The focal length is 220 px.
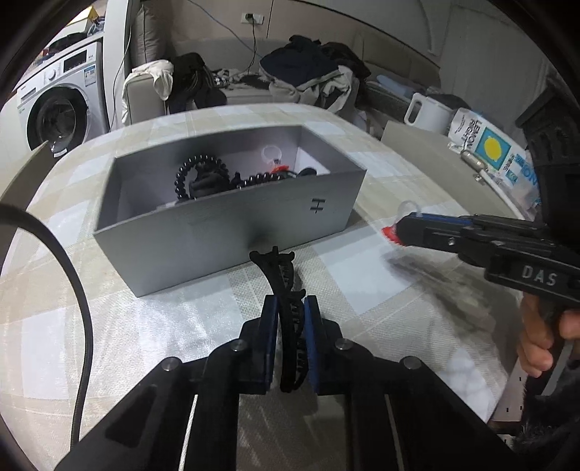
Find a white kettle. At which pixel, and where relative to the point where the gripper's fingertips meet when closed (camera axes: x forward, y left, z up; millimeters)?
[428,112], offset (520, -559, 579)

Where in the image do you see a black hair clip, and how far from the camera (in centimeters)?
(279, 268), 14.4 centimeters

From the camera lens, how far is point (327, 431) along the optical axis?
0.091 m

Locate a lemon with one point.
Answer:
(489, 149)

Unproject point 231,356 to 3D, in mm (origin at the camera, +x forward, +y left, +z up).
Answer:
(71, 21, -39)

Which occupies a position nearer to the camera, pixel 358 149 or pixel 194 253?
pixel 194 253

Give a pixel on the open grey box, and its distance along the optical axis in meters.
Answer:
(232,232), 0.132 meters

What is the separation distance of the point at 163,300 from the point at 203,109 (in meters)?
0.471

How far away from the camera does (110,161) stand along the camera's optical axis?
24.4cm

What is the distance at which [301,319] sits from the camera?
0.397ft

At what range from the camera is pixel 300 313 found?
0.123 metres

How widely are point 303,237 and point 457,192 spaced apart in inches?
12.12

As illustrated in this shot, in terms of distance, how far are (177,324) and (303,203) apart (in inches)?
4.46

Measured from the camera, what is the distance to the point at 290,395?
0.342ft

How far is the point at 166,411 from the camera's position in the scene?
0.045 m

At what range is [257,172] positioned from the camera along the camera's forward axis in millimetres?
214

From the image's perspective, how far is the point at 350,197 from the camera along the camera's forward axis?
0.167m

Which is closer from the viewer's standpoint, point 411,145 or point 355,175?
point 355,175

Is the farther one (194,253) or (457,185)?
(457,185)

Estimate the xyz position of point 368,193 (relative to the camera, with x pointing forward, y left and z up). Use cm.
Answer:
(24.9, -9.3, 6.4)

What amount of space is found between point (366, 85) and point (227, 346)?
2.288 meters
